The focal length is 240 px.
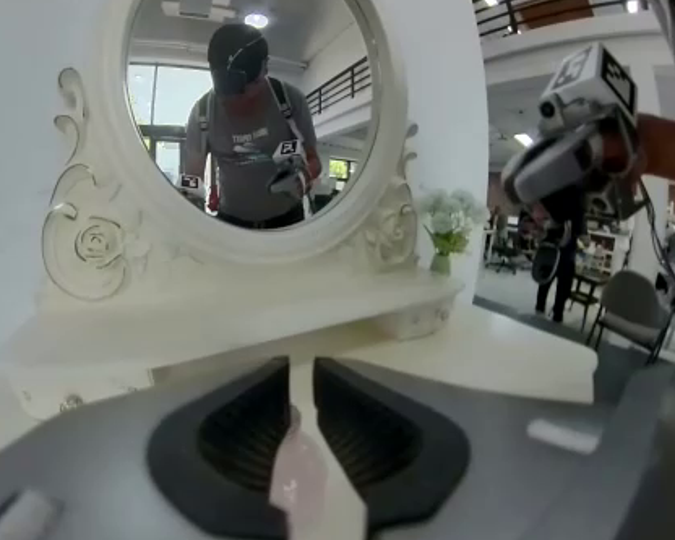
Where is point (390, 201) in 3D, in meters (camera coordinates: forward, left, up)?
(0.478, -0.108, 0.134)

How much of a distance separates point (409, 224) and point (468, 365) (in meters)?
0.296

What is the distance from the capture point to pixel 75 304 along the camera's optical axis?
0.202m

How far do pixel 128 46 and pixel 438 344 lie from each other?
667mm

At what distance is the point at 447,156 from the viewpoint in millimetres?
645

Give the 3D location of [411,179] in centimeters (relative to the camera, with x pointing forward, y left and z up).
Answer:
(51.8, -16.8, 19.7)

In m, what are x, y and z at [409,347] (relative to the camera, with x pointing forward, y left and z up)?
(0.437, -0.130, -0.139)

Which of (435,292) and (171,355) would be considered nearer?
(171,355)

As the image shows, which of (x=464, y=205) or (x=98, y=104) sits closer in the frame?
(x=98, y=104)

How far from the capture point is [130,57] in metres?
0.162

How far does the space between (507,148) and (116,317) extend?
5.202 m

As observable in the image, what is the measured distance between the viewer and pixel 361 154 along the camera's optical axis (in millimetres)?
438

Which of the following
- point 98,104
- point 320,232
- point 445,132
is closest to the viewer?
point 98,104

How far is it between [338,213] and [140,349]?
1.150ft

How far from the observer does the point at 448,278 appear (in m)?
0.545

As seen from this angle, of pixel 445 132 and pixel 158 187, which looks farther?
pixel 445 132

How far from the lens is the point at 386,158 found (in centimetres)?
45.6

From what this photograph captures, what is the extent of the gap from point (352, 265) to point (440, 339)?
0.739ft

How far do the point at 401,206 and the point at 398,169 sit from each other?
0.078 m

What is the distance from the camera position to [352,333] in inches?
18.36

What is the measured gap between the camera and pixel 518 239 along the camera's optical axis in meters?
6.069

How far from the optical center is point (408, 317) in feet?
1.408

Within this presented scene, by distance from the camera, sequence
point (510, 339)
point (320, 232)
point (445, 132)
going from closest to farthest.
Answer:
point (320, 232), point (510, 339), point (445, 132)
